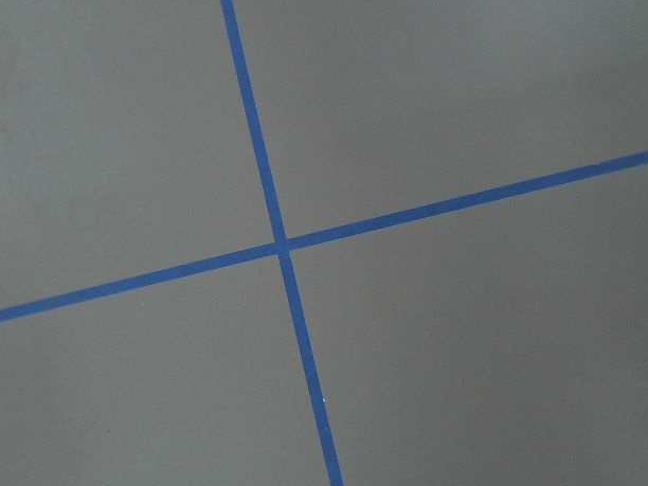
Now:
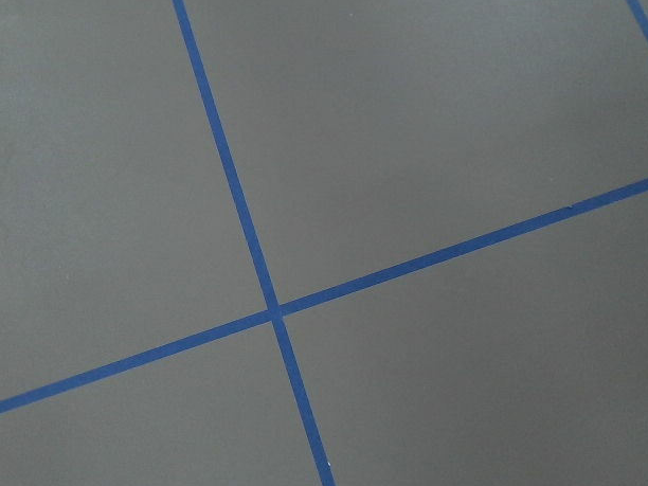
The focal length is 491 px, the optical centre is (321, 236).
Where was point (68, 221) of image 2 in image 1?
[73, 133]
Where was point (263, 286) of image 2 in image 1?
[271, 218]
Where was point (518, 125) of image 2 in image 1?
[554, 74]
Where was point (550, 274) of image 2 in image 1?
[568, 232]
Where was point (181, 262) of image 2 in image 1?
[189, 185]
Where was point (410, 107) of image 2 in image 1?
[443, 44]
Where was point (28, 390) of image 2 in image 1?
[24, 301]
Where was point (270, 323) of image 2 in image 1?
[276, 256]
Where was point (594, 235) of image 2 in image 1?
[619, 197]
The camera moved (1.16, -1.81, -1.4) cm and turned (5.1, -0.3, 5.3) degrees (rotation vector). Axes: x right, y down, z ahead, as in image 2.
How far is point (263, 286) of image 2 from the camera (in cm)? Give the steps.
In image 1: (271, 218)
Lens distortion: small
Corrected for the turn = (271, 218) rotated by (-5.1, 0.3, -5.3) degrees = (274, 266)
Parallax in y = 266 - 286 = -20 px
Pixels from centre = 266 - 236 = 30 px
Depth = (focal length * move down - pixels from centre * move ahead) / parallax = (491 * (-1.81) - 30 * (-1.4)) / (-20) = (-888.71 - (-42)) / (-20) = -846.71 / (-20) = 42.3 cm
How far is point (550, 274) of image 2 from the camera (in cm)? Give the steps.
In image 1: (568, 232)
Lens distortion: small
Corrected for the turn = (568, 232) rotated by (-5.1, 0.3, -5.3) degrees = (572, 253)
Parallax in x = 572 - 550 = 22 px
Pixels from centre = 572 - 321 = 251 px
Depth = (focal length * move right - pixels from centre * move ahead) / parallax = (491 * 1.16 - 251 * (-1.4)) / 22 = (569.56 - (-351.4)) / 22 = 920.96 / 22 = 41.9 cm
